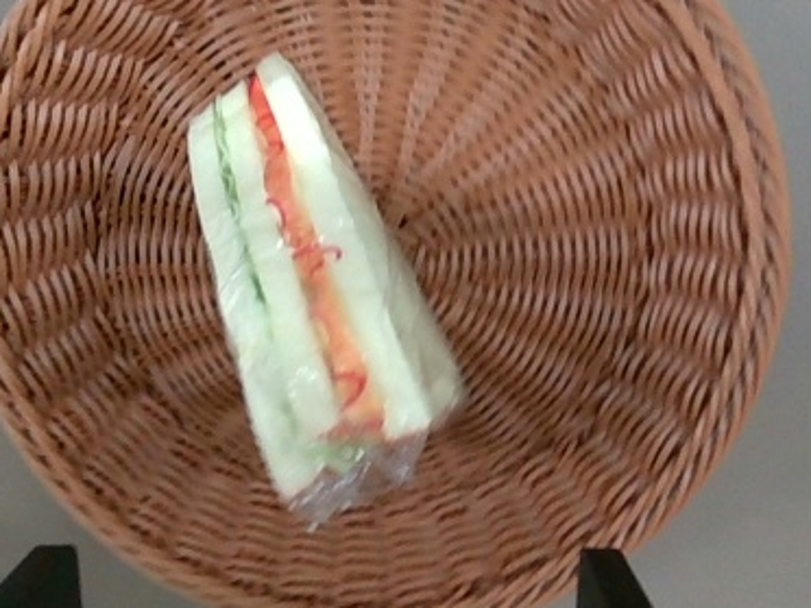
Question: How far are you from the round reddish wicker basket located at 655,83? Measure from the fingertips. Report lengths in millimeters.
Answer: 208 millimetres

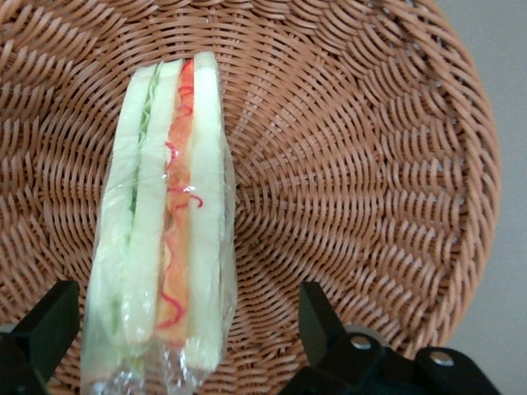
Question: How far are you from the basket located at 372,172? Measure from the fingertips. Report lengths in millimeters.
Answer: 130 millimetres

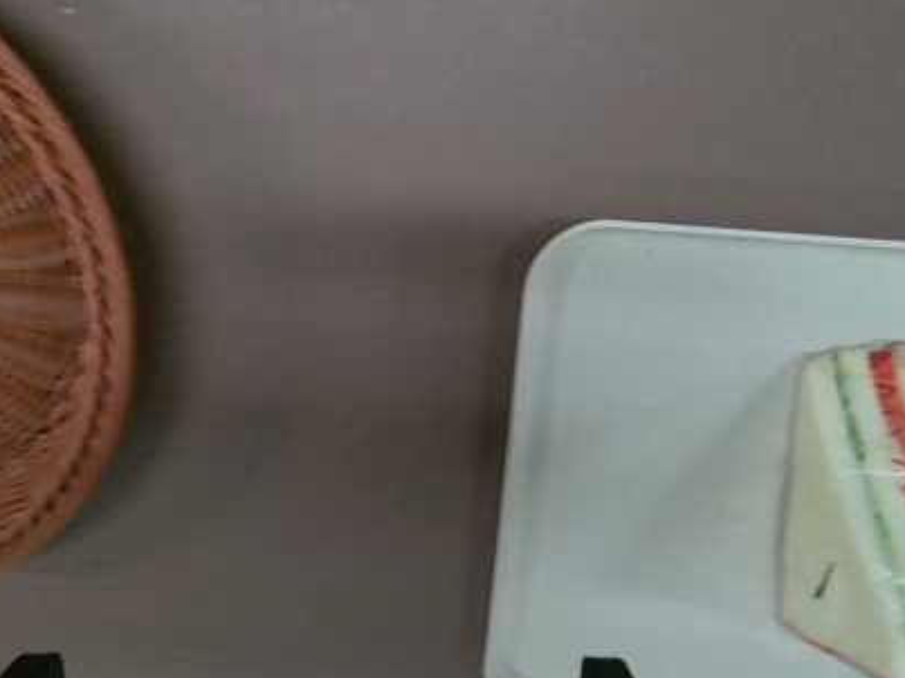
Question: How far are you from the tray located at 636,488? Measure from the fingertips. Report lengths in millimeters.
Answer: 291 millimetres

